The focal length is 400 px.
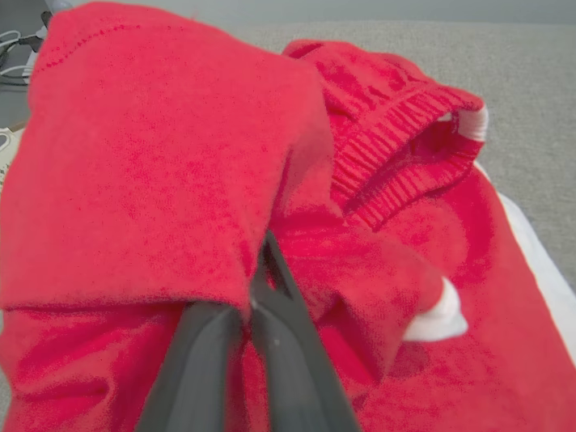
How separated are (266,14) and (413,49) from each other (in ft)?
1.269

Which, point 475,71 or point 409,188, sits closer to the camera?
point 409,188

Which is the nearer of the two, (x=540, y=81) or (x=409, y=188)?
(x=409, y=188)

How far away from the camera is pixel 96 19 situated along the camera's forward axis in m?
0.117

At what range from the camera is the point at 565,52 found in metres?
0.262

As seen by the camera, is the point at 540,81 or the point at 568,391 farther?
the point at 540,81

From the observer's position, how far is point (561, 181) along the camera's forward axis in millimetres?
198

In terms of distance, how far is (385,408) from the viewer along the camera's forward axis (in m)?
0.129

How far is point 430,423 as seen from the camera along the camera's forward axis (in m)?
0.126

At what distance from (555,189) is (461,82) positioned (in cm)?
8.9

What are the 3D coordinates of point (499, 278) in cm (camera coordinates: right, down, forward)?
(7.8, 2.3, 15.3)

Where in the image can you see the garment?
[141, 158]

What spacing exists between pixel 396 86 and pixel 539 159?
0.311ft

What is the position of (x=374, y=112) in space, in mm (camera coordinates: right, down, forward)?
(33, -39, 152)

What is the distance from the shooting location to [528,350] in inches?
5.52

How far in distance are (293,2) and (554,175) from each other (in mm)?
489

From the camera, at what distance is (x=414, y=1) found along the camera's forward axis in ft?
1.791

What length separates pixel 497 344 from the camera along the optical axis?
0.458 feet
